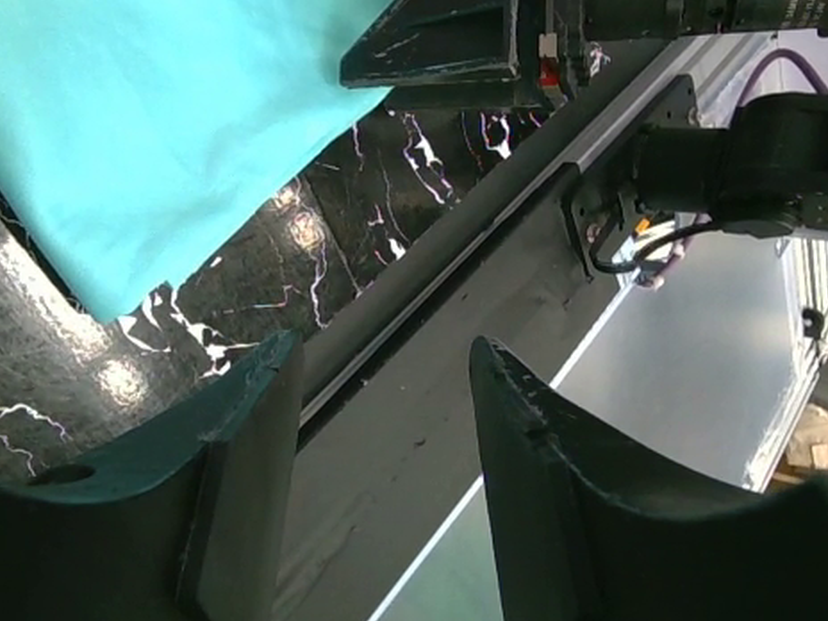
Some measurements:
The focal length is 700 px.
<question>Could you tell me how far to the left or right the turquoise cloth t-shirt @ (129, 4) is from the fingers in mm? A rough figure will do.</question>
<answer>left: 94 mm</answer>
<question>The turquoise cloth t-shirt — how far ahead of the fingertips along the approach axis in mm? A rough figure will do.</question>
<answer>146 mm</answer>
